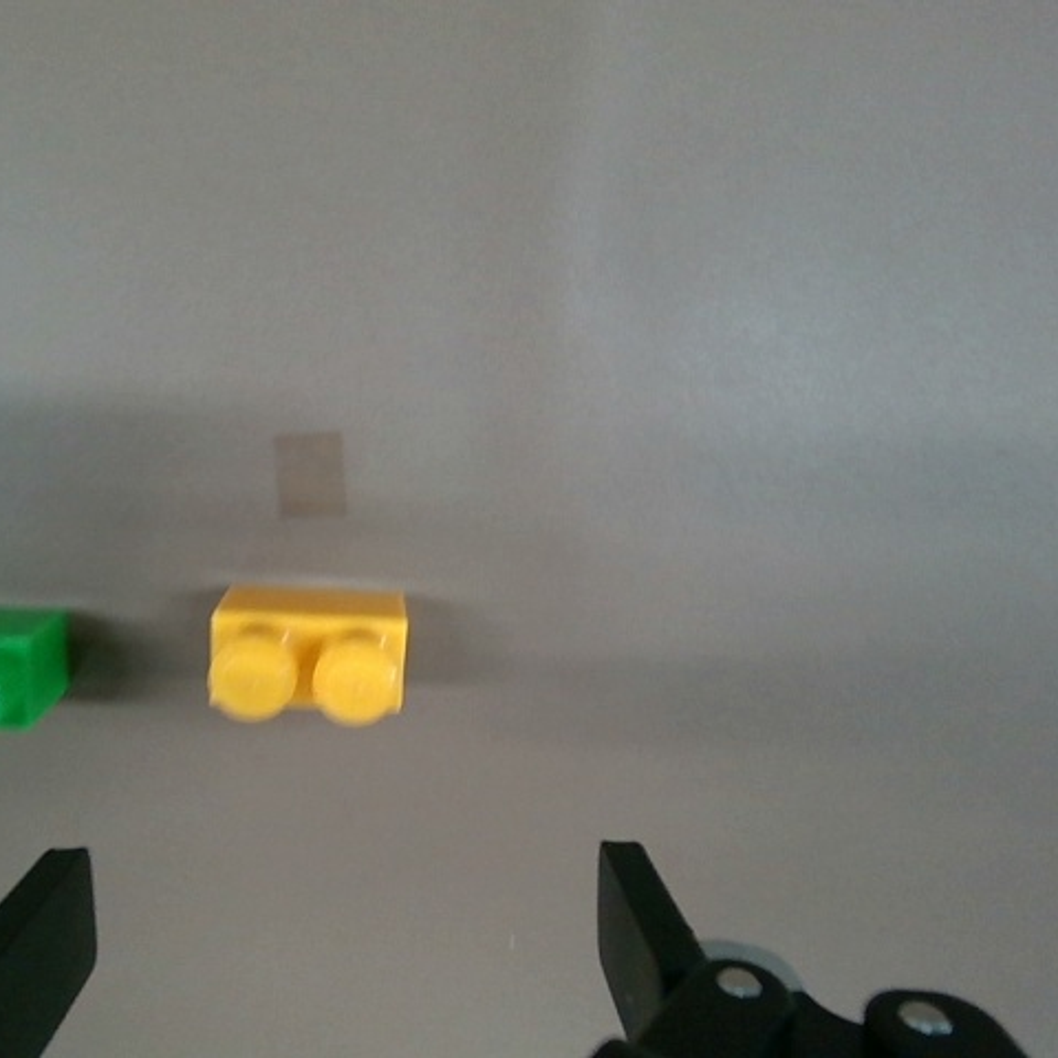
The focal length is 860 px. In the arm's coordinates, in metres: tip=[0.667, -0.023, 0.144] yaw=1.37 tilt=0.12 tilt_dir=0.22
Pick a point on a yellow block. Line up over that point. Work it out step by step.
Yellow block: pixel (309, 655)
Where the gripper would land: (354, 680)
Error right in the image ≈ -0.015 m
Error up in the image ≈ 0.003 m
Image right, in the arm's axes = (cos(yaw), sin(yaw)) = (cos(1.37), sin(1.37)) = (0.199, 0.980)
Image up, in the arm's axes = (-sin(yaw), cos(yaw)) = (-0.980, 0.199)
Move = error right · image right + error up · image up = -0.015 · (0.199, 0.980) + 0.003 · (-0.980, 0.199) = (-0.006, -0.014) m
Goal = tip + move = (0.667, -0.023) + (-0.006, -0.014) = (0.661, -0.037) m
Distance to move = √((-0.006)² + (-0.014)²) = 0.015 m
Lined up already (within 0.02 m)? 0.015 < 0.02, so yes
